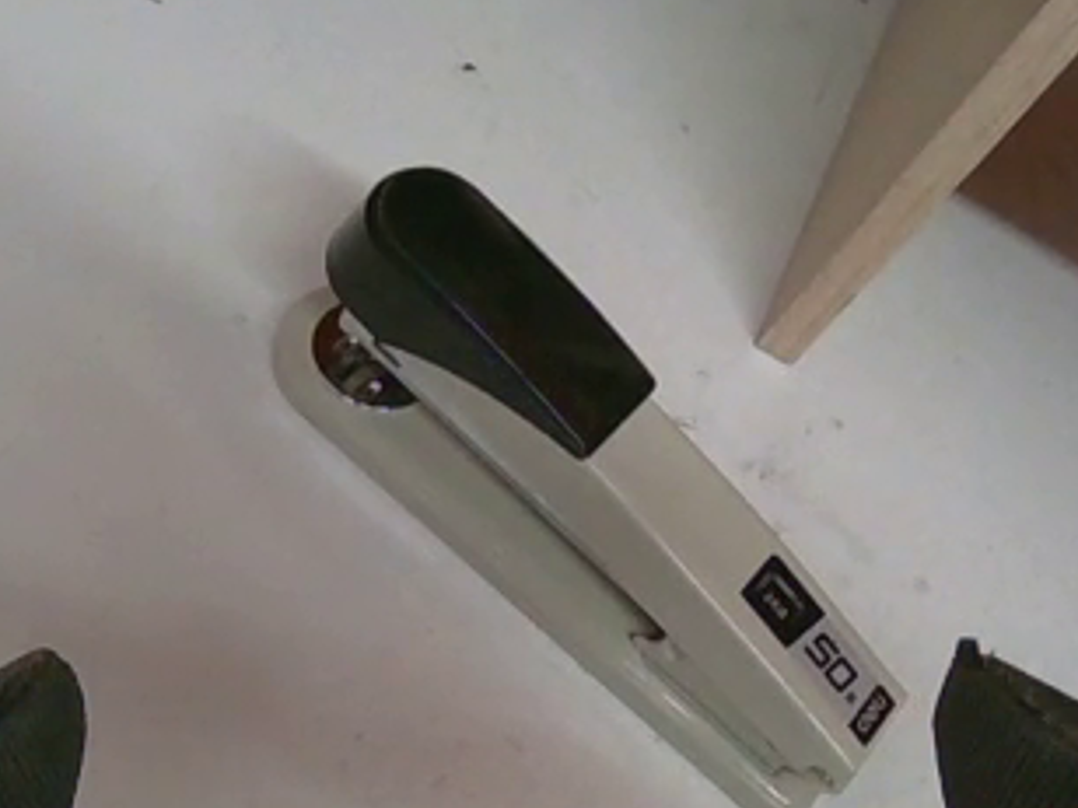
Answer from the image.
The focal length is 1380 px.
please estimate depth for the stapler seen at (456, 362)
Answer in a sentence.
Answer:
Along the camera's viewing axis, the stapler seen at (456, 362) is 25.7 cm out.
